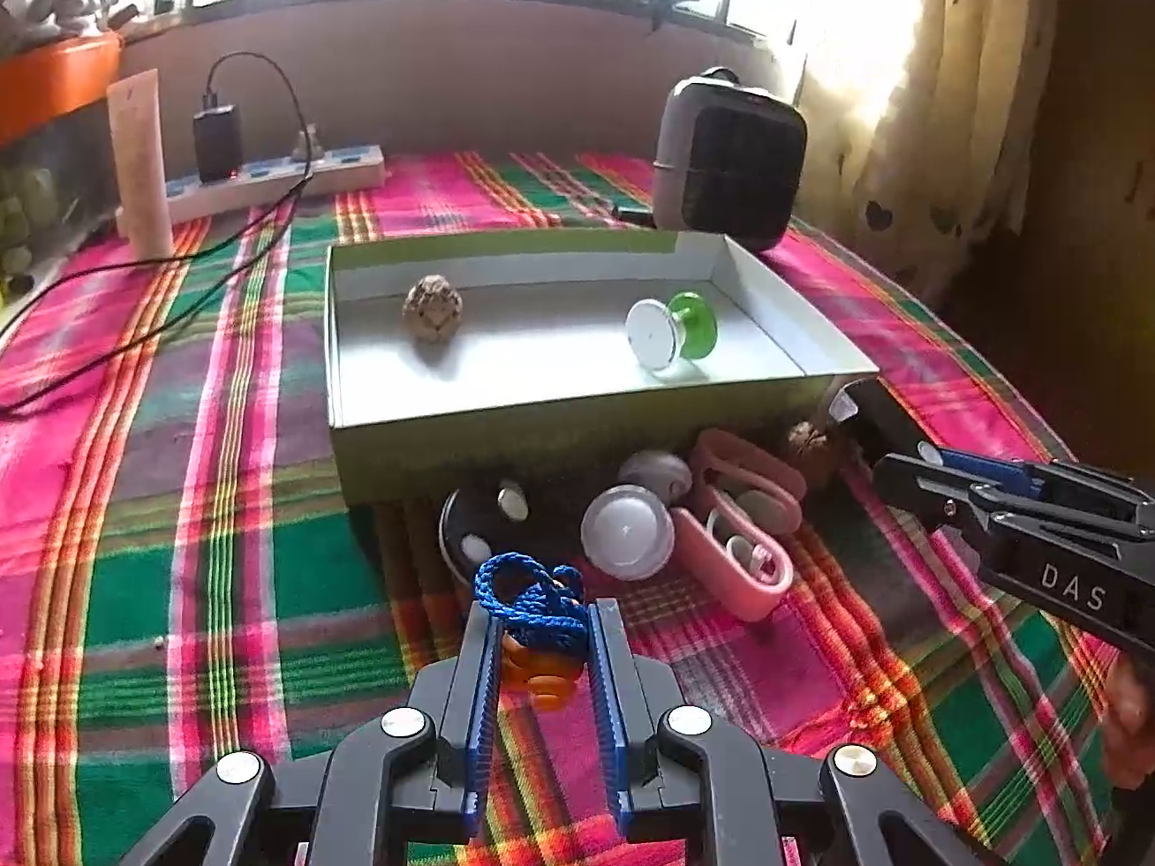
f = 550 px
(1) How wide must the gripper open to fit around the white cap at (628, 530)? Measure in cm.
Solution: 2.9 centimeters
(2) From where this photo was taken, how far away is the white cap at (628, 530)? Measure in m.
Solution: 0.160 meters
